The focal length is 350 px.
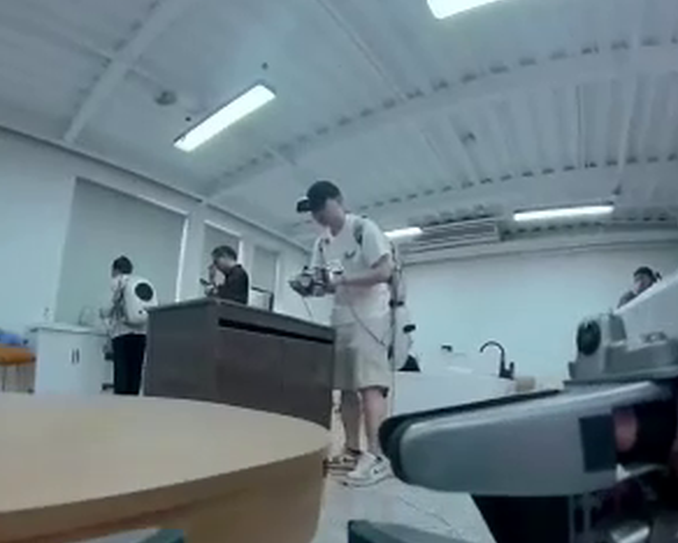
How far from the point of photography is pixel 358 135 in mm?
3311

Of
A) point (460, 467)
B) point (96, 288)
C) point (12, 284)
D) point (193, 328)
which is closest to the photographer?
point (460, 467)

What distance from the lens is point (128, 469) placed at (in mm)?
165

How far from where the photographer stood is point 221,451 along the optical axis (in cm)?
24.4

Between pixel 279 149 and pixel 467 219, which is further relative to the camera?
pixel 467 219

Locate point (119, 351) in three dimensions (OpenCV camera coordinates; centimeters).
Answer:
(-172.6, 57.6, 237.1)

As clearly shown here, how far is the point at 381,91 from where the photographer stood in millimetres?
2998

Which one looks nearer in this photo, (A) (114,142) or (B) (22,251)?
(B) (22,251)

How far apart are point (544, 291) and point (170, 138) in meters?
4.86

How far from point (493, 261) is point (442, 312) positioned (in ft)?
3.33

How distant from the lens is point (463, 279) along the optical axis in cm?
512.9

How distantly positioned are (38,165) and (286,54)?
2573 millimetres

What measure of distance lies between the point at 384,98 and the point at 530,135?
58.72 inches

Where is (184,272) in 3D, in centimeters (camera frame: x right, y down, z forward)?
(-188.8, -4.1, 410.1)

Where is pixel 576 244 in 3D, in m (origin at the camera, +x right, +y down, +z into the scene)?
(3.152, -0.471, 4.479)

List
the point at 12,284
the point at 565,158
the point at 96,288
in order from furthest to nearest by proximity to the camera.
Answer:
the point at 565,158 > the point at 96,288 > the point at 12,284

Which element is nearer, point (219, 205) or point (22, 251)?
point (22, 251)

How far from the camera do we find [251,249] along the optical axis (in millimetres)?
5047

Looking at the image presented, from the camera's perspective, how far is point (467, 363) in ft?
14.94

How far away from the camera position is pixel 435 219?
5.10 meters

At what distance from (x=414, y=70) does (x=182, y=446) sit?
314.0 cm

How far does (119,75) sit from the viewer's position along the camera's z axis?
231.1cm

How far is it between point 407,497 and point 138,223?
389.1 centimetres
